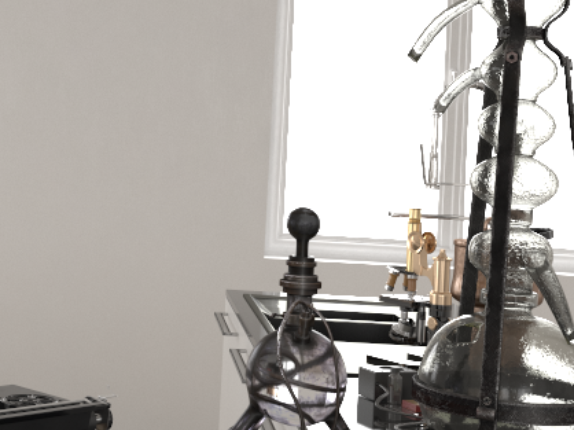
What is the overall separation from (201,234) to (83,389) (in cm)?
85

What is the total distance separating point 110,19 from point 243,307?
256 centimetres

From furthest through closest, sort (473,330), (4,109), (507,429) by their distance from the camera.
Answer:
(4,109)
(473,330)
(507,429)

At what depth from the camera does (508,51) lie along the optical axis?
4.91ft

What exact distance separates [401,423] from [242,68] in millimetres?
3716

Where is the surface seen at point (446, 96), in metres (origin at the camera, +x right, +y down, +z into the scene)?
(0.21, -0.15, 1.61)

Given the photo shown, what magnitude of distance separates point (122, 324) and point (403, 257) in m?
1.31

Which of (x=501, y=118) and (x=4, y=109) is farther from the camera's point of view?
(x=4, y=109)

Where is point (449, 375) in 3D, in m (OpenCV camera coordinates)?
(0.19, 0.19, 1.50)

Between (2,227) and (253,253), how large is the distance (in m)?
1.11

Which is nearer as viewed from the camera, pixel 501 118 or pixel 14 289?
pixel 501 118

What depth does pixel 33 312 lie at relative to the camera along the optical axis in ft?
17.4

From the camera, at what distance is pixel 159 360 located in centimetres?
537

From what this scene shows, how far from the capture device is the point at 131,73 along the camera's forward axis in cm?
530

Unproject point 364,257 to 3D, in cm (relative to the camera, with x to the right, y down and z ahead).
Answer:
(35, 19, 565)

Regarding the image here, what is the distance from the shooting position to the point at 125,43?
5290 millimetres

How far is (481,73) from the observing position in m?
1.55

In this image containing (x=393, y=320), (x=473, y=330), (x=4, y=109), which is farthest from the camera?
(x=4, y=109)

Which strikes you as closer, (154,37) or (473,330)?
(473,330)

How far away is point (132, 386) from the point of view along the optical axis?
537 centimetres

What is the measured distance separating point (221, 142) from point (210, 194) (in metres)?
0.24

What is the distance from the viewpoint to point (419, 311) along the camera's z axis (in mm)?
2288

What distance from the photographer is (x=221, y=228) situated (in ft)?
17.6
